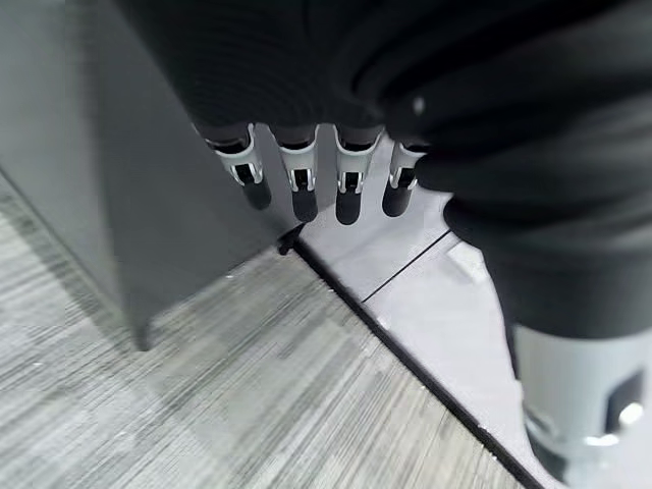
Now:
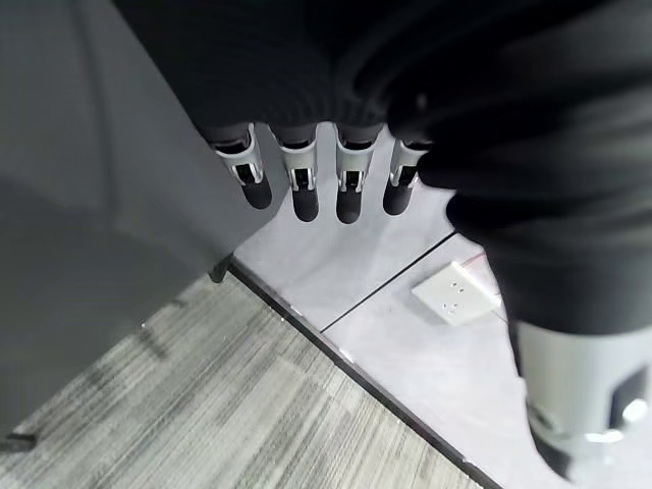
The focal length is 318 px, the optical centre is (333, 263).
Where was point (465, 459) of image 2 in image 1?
[480, 426]
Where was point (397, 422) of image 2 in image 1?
[421, 388]
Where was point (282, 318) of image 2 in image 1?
[331, 289]
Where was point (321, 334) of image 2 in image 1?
[362, 304]
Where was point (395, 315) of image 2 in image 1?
[431, 278]
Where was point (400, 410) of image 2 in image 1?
[425, 375]
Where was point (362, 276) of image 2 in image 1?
[406, 245]
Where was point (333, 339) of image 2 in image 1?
[373, 308]
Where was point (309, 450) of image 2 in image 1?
[349, 393]
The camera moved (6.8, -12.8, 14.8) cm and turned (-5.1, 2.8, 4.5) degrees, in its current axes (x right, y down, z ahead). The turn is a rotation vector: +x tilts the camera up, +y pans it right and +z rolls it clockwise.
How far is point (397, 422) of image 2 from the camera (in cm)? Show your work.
In image 1: (421, 388)
Lens distortion: small
Without the rotation = (421, 388) rotated by (5.1, -2.8, -4.5) degrees = (410, 349)
Parallax in y = 349 - 422 = -73 px
Pixels from centre = 349 - 263 = 86 px
Depth = (focal length * move down - pixels from centre * move ahead) / parallax = (318 * (-12.8) - 86 * 14.8) / (-73) = (-4070.4 - 1272.8) / (-73) = -5343.2 / (-73) = 73.2 cm
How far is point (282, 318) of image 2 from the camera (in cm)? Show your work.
In image 1: (331, 289)
Lens distortion: small
Without the rotation = (331, 289) rotated by (5.1, -2.8, -4.5) degrees = (316, 261)
Parallax in y = 261 - 318 = -57 px
Pixels from centre = 261 - 263 = -2 px
Depth = (focal length * move down - pixels from centre * move ahead) / parallax = (318 * (-12.8) - (-2) * 14.8) / (-57) = (-4070.4 - (-29.6)) / (-57) = -4040.8 / (-57) = 70.9 cm
